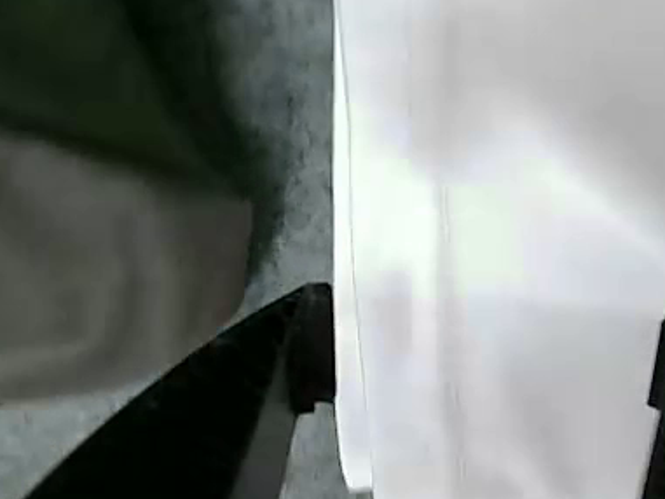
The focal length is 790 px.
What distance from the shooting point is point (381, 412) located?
0.175 meters

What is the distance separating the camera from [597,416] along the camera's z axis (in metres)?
0.176

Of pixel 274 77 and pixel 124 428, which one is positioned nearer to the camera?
pixel 124 428

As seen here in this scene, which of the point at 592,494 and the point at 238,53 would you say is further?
the point at 592,494

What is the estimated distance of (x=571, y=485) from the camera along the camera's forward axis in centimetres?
18.6

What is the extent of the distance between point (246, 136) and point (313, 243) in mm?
26

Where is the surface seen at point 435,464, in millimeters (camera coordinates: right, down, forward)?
(23, 48, 181)

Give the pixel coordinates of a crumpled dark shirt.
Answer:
[0,117]

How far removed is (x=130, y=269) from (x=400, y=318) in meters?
0.060

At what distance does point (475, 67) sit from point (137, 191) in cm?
6.2

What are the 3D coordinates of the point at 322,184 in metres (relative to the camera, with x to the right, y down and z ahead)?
(-0.002, -0.013, 0.154)

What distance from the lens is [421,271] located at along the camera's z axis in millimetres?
159

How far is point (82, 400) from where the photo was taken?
0.186m

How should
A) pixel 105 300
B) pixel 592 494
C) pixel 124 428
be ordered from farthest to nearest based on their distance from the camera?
1. pixel 592 494
2. pixel 105 300
3. pixel 124 428

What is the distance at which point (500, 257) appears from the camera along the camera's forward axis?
156 mm

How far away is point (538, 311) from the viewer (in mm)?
163

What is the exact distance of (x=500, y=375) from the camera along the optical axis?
0.171 meters
